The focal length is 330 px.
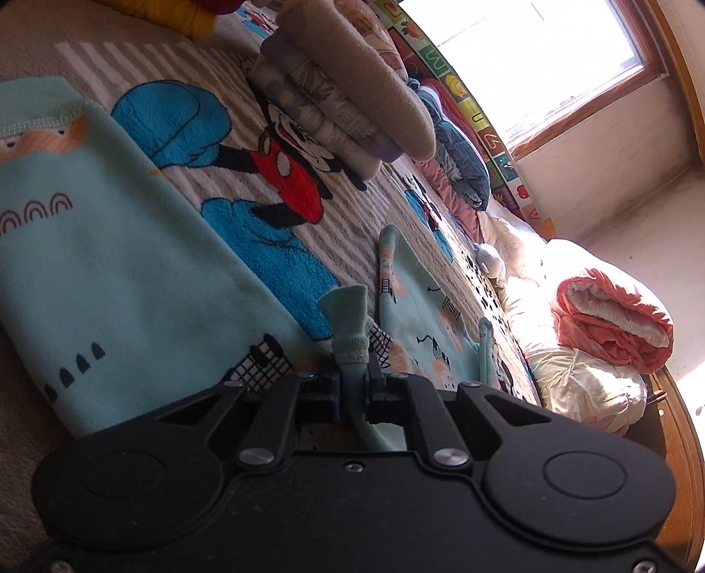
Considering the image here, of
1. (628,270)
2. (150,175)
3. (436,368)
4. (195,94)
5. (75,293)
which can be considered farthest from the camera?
(628,270)

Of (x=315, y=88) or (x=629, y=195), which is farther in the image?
(x=629, y=195)

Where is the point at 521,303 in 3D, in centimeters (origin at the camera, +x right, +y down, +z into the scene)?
(59.1, 6.9, 105.8)

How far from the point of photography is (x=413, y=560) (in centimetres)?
3.5

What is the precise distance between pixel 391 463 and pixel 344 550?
2.4 centimetres

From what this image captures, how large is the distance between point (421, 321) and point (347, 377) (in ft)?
0.66

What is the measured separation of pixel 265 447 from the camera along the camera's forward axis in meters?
0.06

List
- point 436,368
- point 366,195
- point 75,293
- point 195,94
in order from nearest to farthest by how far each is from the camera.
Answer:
1. point 75,293
2. point 195,94
3. point 436,368
4. point 366,195

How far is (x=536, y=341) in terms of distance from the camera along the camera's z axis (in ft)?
3.01

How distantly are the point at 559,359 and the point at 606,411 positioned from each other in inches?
9.32

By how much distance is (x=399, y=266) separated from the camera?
0.35 m

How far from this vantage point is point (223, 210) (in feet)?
0.56

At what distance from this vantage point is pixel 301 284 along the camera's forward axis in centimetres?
19.9

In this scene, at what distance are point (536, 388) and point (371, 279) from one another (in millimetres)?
865

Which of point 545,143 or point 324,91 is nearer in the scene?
point 324,91

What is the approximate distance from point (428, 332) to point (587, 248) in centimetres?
200.1

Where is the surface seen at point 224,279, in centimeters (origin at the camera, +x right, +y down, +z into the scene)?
(-5.6, -0.2, 13.5)

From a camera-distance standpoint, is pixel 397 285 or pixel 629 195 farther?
pixel 629 195

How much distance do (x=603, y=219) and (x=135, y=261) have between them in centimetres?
236.1

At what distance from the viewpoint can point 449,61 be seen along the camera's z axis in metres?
1.31

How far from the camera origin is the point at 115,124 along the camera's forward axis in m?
0.11

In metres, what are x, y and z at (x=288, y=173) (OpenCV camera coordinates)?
(-0.054, -0.091, 0.257)

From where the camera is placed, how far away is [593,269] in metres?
0.86
